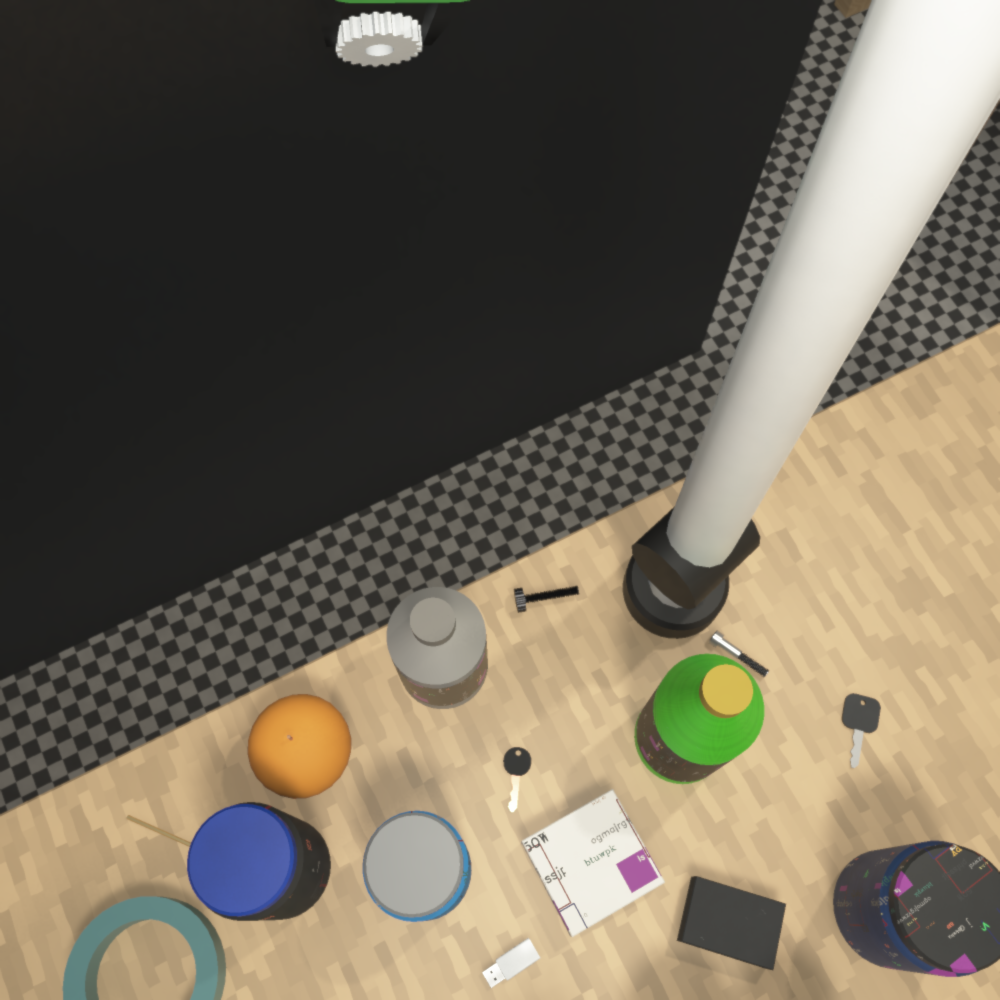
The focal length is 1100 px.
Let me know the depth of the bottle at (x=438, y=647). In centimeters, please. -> 73.8
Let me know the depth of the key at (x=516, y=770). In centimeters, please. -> 82.6
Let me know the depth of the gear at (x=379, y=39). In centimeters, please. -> 60.4
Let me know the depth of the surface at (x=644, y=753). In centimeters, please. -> 80.6
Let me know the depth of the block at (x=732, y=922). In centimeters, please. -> 76.8
